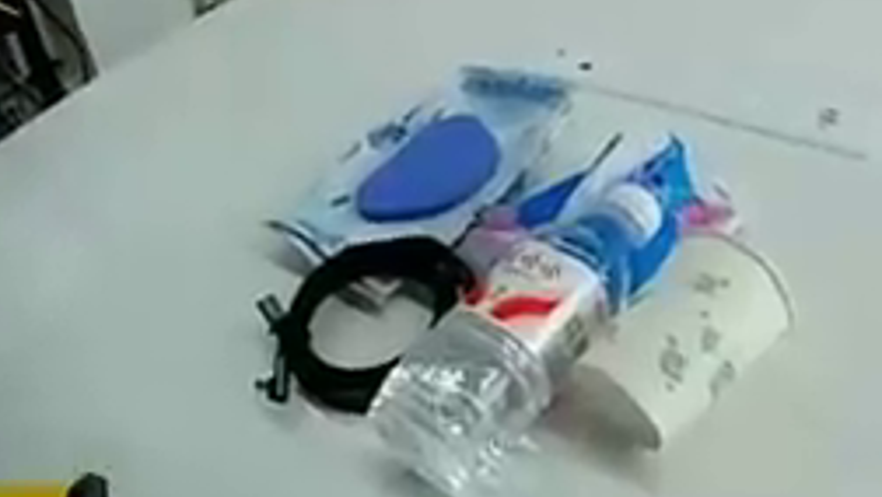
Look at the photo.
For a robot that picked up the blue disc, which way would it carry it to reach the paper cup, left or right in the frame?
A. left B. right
B.
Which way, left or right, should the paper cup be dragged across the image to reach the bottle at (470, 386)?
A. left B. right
A.
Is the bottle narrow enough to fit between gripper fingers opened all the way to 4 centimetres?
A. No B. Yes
A.
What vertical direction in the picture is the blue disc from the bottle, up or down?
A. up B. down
A.
